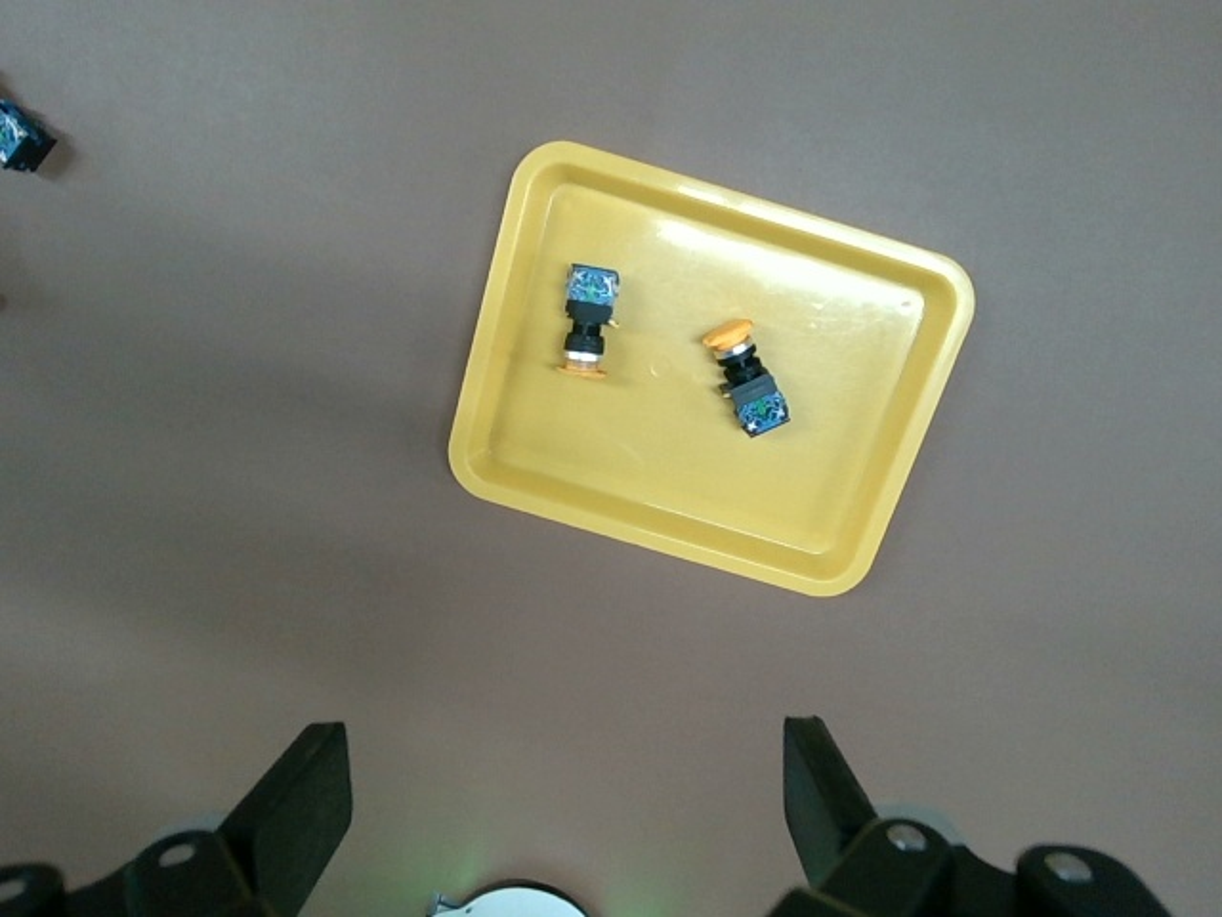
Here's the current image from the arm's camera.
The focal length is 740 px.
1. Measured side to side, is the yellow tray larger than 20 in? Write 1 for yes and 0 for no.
0
